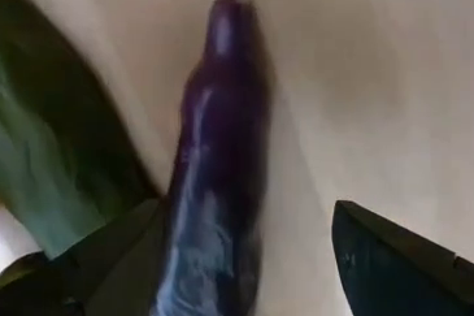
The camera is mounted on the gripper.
Is my end effector aligned on the long glossy purple toy eggplant at <213, 176> inside 2.5 centimetres? (Y/N)
Y
Along the direction of approach, how far does the long glossy purple toy eggplant at <213, 176> lie ahead of the tips?
2.0 centimetres
